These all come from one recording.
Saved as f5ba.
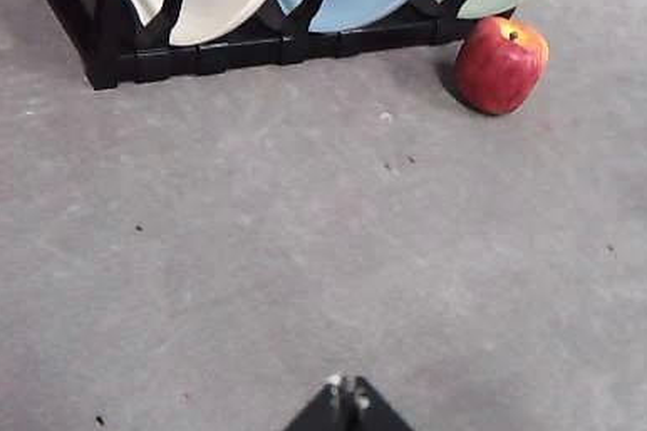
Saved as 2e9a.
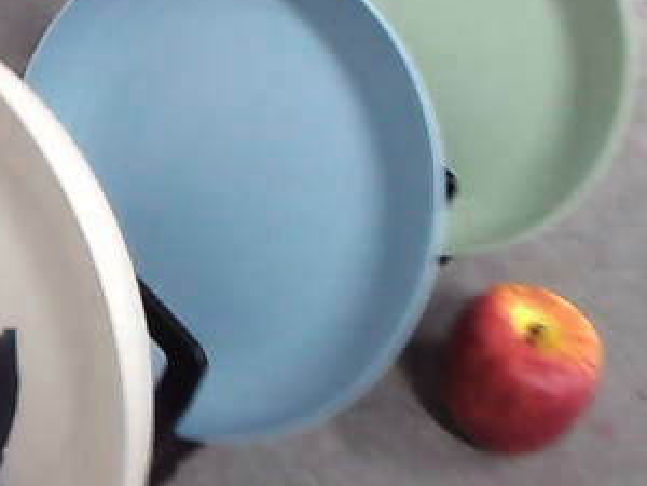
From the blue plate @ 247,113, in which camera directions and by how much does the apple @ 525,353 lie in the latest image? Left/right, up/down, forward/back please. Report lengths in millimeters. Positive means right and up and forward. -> (121, -105, 31)
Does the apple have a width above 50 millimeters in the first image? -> yes
